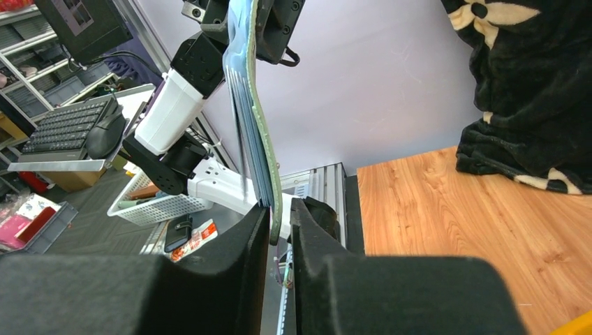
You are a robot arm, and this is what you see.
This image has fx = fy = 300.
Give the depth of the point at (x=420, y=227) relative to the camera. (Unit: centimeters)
about 57.7 cm

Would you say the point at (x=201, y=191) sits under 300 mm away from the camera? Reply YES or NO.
NO

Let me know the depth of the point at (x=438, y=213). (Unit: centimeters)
about 58.6 cm

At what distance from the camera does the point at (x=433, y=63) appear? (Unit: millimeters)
about 634 mm

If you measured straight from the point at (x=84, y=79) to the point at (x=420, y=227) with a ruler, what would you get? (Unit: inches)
about 188.8 in

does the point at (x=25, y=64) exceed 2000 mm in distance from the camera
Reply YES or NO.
YES

